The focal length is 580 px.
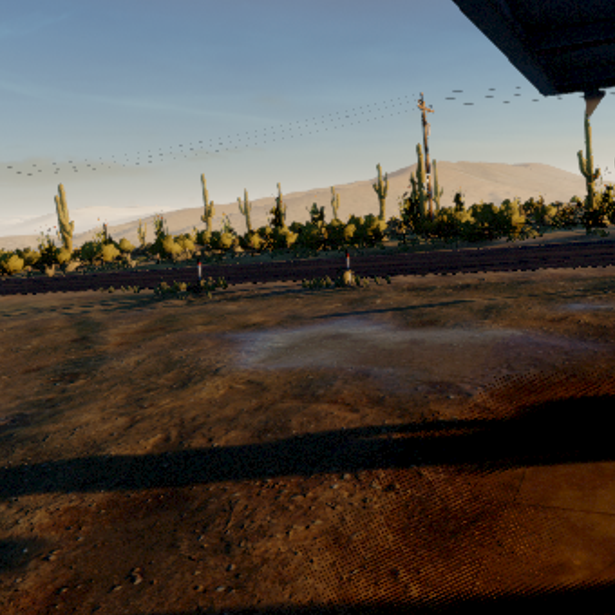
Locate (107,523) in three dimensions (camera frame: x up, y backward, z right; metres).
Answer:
(-1.84, -5.58, -1.65)

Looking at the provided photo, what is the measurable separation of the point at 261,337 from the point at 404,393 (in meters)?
5.43

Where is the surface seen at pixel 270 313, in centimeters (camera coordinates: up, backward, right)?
(-12, -1538, -84)

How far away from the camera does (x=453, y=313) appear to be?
12292 mm

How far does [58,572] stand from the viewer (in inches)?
194

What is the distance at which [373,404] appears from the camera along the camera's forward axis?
25.0 feet

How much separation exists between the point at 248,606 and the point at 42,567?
6.17 feet

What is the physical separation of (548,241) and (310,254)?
43.5 ft

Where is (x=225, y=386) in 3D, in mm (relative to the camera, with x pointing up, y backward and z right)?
(-1172, -9382, -1173)

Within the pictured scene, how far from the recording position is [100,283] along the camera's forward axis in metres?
30.2

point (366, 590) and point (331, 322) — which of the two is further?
point (331, 322)

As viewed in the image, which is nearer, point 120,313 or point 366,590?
point 366,590

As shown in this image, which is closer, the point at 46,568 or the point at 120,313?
the point at 46,568

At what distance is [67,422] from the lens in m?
8.62

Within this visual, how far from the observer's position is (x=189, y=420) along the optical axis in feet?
26.3

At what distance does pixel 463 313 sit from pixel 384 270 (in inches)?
352

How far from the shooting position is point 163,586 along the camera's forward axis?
14.7 feet

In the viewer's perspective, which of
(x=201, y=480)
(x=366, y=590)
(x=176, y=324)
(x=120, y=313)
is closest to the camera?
(x=366, y=590)

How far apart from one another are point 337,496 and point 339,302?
10.6 meters

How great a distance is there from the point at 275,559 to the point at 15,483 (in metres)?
3.53

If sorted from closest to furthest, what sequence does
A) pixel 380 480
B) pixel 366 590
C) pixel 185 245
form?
pixel 366 590 → pixel 380 480 → pixel 185 245

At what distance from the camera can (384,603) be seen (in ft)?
12.7

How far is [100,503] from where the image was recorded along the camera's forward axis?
19.7ft
